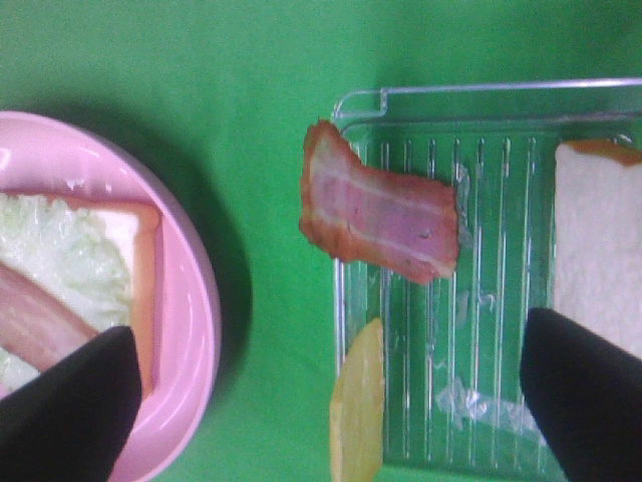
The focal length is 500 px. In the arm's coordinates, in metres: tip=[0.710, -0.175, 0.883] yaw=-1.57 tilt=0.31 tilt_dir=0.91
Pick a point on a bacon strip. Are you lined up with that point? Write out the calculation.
Bacon strip: at (364, 213)
Spot straight below the gripper: (379, 244)
Offset right in the picture: about -0.007 m
Offset up in the picture: about 0.016 m
Picture right, in the arm's axes = (cos(yaw), sin(yaw)) = (cos(-1.57), sin(-1.57)) = (0.001, -1.000)
Picture up, in the arm's axes = (-sin(yaw), cos(yaw)) = (1.000, 0.001)
Move = offset right * picture right + offset up * picture up = -0.007 * (0.001, -1.000) + 0.016 * (1.000, 0.001) = (0.016, 0.007) m
Target = tip + move = (0.710, -0.175) + (0.016, 0.007) = (0.726, -0.168) m
Length of the move = sqrt(0.016^2 + 0.007^2) = 0.017 m
Lined up (within 0.02 m)? 0.017 < 0.02, so yes
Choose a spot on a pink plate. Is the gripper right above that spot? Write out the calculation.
Pink plate: at (47, 156)
Spot straight below the gripper: (379, 244)
Offset right in the picture: about -0.179 m
Offset up in the picture: about 0.038 m
Picture right, in the arm's axes = (cos(yaw), sin(yaw)) = (cos(-1.57), sin(-1.57)) = (0.001, -1.000)
Picture up, in the arm's axes = (-sin(yaw), cos(yaw)) = (1.000, 0.001)
Move = offset right * picture right + offset up * picture up = -0.179 * (0.001, -1.000) + 0.038 * (1.000, 0.001) = (0.038, 0.179) m
Target = tip + move = (0.710, -0.175) + (0.038, 0.179) = (0.748, 0.004) m
Length of the move = sqrt(0.038^2 + 0.179^2) = 0.183 m
Lined up (within 0.02 m)? 0.183 >= 0.02, so no
